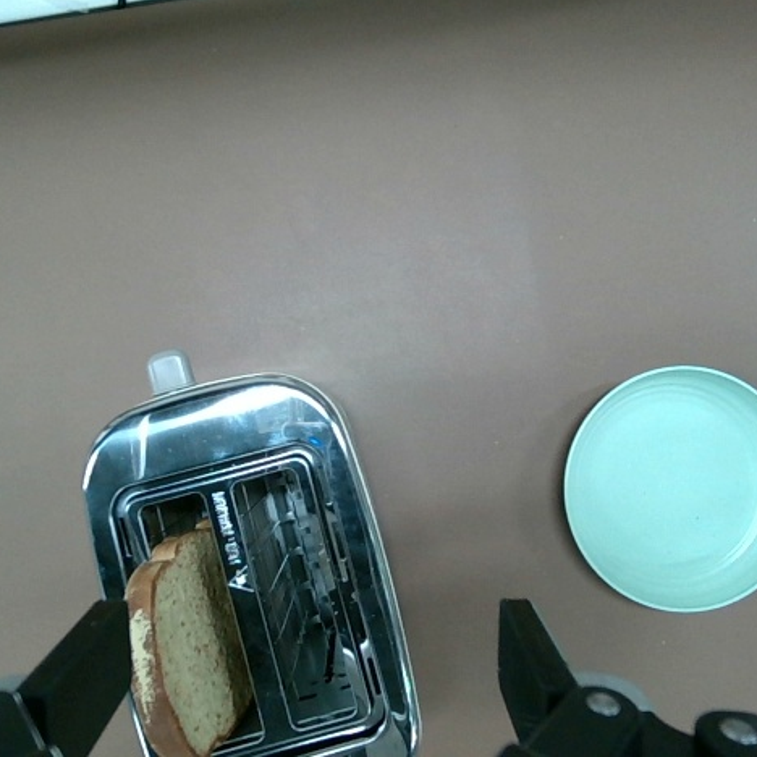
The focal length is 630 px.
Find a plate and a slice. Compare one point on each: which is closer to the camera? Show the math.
Plate: pixel (683, 481), depth ~ 52.1 cm
Slice: pixel (191, 680), depth ~ 31.1 cm
Comparison: 31.1 < 52.1
Closer: slice
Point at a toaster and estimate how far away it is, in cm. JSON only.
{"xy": [245, 453], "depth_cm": 33.7}
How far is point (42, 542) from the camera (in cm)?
51.8
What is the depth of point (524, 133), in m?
0.535
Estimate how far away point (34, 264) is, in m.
0.526
